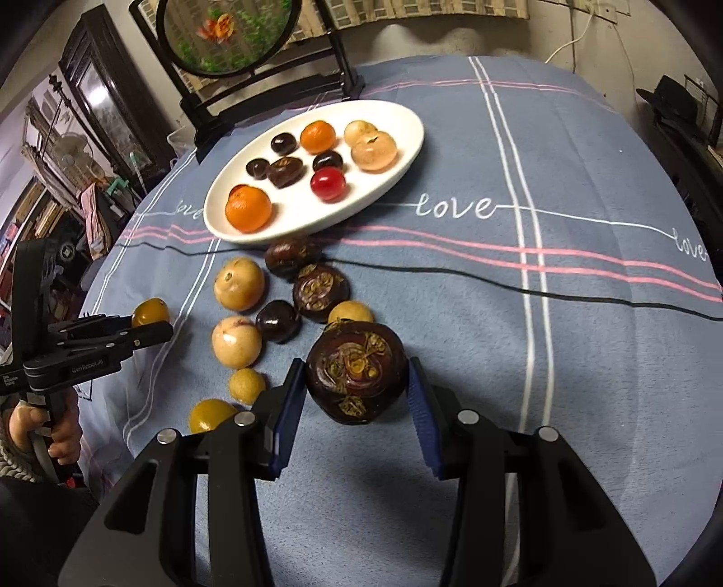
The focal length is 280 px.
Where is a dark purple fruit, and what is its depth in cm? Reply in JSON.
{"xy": [357, 361], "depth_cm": 11.1}
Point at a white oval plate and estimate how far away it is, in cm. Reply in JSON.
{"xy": [299, 212], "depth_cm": 25.3}
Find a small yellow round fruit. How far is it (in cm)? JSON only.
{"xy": [247, 384], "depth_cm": 16.5}
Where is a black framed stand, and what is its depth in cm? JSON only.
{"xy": [212, 127], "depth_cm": 47.4}
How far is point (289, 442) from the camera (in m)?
0.082
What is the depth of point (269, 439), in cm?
7.1
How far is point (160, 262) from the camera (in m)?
0.307
